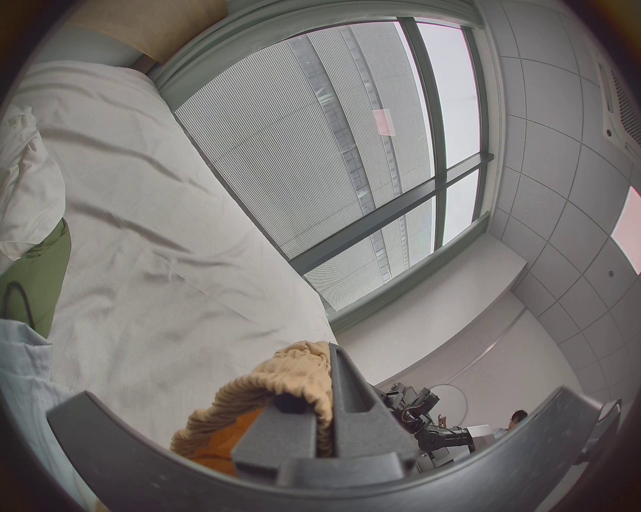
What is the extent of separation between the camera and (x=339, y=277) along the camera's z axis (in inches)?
66.07

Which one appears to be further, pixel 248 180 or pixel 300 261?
pixel 300 261

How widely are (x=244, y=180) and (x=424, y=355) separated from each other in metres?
2.311

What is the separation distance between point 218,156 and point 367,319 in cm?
221.1

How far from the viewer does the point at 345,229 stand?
58.24 inches

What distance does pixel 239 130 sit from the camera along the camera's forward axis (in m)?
0.793

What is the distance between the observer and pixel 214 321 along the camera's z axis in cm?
33.3

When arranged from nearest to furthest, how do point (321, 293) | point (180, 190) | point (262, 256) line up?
point (180, 190) → point (262, 256) → point (321, 293)

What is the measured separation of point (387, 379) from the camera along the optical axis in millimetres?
1591

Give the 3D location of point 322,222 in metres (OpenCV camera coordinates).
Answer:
(0.024, -0.269, 1.366)

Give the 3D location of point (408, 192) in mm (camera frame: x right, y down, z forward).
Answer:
(822, -593, 1447)

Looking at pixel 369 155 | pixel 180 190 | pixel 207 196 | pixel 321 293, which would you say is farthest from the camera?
pixel 321 293

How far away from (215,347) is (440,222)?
2275 millimetres

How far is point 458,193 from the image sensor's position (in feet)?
5.234

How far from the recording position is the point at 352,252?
1547 millimetres

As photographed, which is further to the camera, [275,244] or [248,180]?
[275,244]

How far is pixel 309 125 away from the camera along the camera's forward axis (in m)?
0.906

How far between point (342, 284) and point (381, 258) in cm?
48.3

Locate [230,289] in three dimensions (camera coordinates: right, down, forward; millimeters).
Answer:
(-252, 93, 450)

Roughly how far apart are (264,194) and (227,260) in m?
0.703

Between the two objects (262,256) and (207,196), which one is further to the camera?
(262,256)

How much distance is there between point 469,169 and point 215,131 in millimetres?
2225

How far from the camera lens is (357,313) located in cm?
192.7
